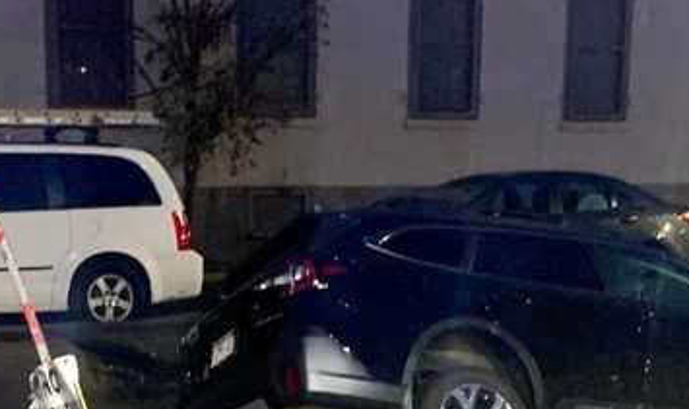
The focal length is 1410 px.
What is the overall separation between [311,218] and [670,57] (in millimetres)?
13455

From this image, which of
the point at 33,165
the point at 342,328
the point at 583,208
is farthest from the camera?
the point at 583,208

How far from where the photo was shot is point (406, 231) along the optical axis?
7.97 meters

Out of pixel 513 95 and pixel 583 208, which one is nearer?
pixel 583 208

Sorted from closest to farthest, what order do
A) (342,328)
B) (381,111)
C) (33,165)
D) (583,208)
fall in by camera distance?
(342,328) → (33,165) → (583,208) → (381,111)

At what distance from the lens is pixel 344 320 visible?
297 inches

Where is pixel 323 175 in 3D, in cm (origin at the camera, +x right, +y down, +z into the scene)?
(-28, -38, 1872)

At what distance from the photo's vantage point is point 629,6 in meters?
20.1

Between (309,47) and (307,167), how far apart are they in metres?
1.56

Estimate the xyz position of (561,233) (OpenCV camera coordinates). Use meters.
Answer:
(1.29, 0.17, 8.29)

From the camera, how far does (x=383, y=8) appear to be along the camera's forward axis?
18913 millimetres

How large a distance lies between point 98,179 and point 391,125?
273 inches

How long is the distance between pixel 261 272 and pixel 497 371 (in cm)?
144

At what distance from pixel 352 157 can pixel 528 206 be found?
409cm

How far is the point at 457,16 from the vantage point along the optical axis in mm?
19407

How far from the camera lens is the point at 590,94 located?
20219 millimetres

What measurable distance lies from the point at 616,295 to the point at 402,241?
4.32ft

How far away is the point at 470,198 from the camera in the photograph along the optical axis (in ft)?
48.7

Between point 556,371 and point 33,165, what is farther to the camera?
point 33,165

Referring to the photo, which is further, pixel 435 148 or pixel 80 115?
pixel 435 148

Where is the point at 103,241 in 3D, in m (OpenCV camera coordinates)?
(-2.11, 0.33, 12.68)

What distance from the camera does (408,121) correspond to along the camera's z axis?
19.1 metres

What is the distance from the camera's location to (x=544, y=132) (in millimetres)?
19880
